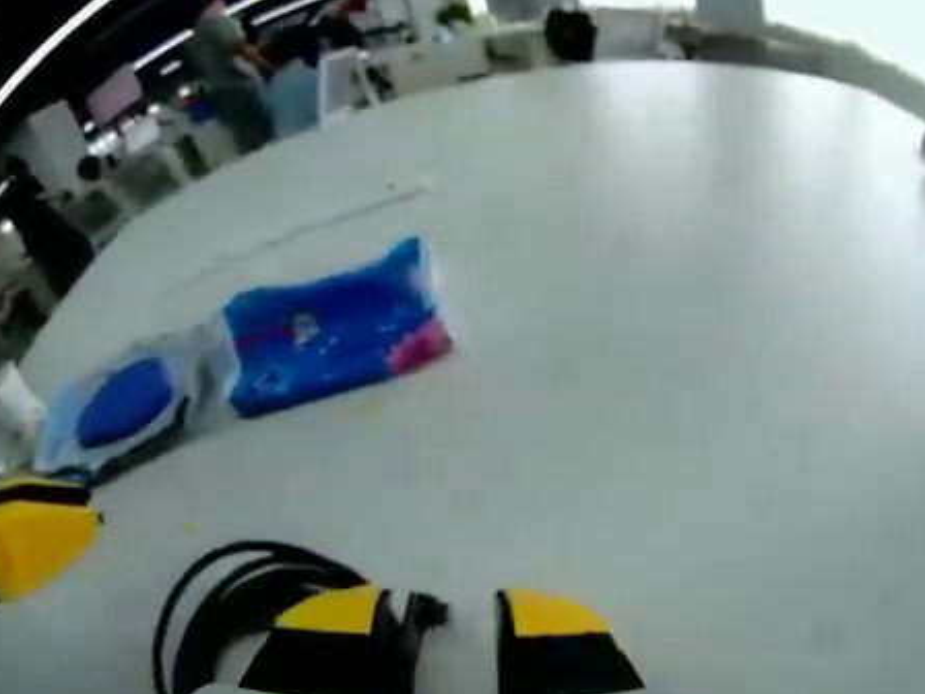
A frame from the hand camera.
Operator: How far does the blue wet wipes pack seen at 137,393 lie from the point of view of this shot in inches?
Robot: Depth: 10.5 inches.
